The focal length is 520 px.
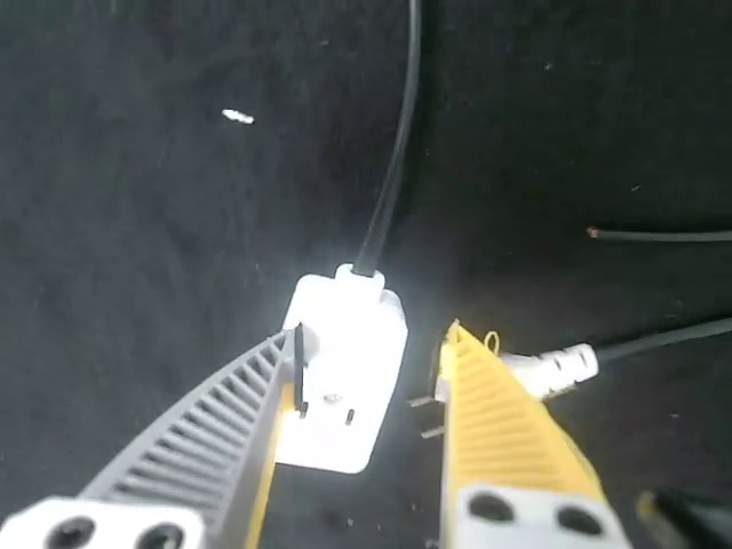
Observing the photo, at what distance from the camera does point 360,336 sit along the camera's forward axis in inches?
4.83

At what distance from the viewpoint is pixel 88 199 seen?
0.416 ft

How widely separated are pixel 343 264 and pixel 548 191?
0.172ft

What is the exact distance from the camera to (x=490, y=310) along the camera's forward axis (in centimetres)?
13.7

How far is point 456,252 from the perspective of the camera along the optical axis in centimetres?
13.0

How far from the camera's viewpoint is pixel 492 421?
0.317ft

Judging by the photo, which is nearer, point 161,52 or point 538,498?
point 538,498

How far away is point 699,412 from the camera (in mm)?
153

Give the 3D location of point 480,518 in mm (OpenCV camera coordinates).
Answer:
(18, 36, 74)

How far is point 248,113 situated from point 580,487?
9.7 centimetres

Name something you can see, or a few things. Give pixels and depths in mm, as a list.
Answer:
- white socket (344, 395): 128 mm
- loose plug (557, 366): 138 mm

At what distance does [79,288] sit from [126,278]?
13 millimetres

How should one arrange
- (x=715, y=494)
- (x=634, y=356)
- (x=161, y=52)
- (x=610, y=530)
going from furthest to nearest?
1. (x=715, y=494)
2. (x=634, y=356)
3. (x=161, y=52)
4. (x=610, y=530)

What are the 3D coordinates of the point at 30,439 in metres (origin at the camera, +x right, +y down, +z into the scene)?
(-0.098, 0.053, 0.158)

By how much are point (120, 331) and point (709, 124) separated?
0.503ft

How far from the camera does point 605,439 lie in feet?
0.518

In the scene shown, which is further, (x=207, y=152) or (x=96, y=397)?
(x=96, y=397)

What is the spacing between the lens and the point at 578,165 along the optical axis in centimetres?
12.1
